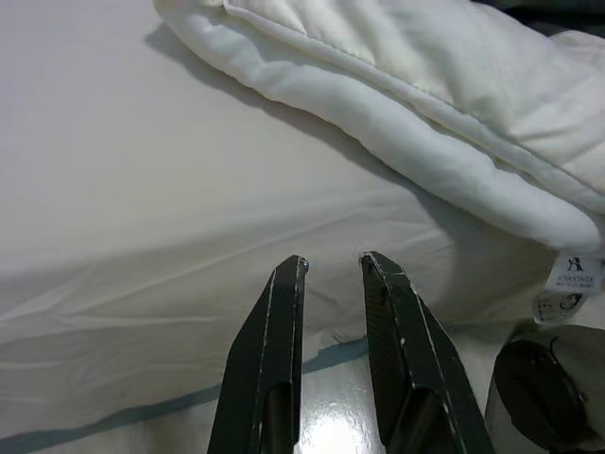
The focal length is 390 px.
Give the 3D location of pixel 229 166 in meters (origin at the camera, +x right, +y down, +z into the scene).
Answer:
(-0.047, -0.035, 0.238)

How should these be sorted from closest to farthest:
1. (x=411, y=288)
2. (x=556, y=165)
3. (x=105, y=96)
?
(x=411, y=288)
(x=556, y=165)
(x=105, y=96)

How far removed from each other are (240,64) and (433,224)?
0.16 m

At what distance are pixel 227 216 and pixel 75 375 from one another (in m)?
0.17

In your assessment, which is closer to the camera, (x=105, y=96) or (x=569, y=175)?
(x=569, y=175)

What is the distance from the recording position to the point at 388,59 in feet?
0.71

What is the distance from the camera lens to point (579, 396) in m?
0.32

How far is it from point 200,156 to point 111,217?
0.06m

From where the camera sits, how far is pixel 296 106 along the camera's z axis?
243mm

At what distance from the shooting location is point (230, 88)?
274 millimetres

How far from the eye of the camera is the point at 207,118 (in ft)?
0.84

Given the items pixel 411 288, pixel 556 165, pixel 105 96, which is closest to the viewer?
pixel 411 288

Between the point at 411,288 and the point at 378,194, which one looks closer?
the point at 411,288

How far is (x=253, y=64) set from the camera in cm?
24.2

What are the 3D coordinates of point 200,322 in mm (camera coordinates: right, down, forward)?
(-69, 65, 255)

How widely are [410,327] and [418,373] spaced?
1.0cm

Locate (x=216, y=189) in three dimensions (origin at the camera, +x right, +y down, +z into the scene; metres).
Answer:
(-0.053, -0.021, 0.230)

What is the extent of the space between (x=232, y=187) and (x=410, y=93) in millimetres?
115

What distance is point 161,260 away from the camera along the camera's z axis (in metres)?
0.22

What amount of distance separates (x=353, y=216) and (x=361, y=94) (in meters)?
0.07

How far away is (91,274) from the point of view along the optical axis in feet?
0.70

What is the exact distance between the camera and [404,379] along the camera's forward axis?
0.227 feet

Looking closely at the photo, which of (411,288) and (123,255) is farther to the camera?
(123,255)
